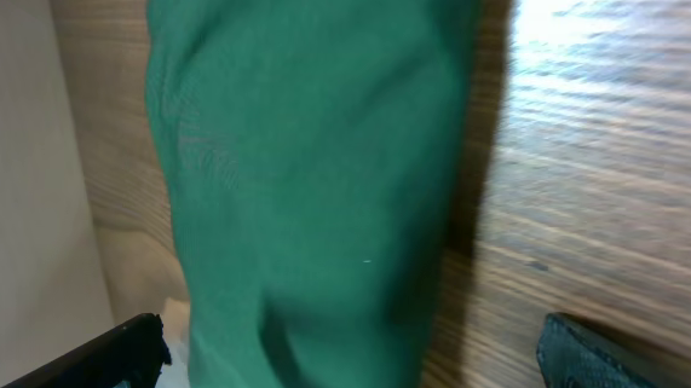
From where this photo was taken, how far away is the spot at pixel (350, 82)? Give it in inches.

approximately 3.6 in

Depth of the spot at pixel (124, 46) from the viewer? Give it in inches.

approximately 9.0 in

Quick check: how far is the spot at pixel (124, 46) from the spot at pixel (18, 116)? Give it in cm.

approximately 14.4 cm

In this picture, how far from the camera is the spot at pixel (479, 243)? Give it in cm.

approximately 10.5 cm

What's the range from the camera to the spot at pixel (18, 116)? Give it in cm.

approximately 30.3 cm

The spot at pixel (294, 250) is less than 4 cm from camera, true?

no

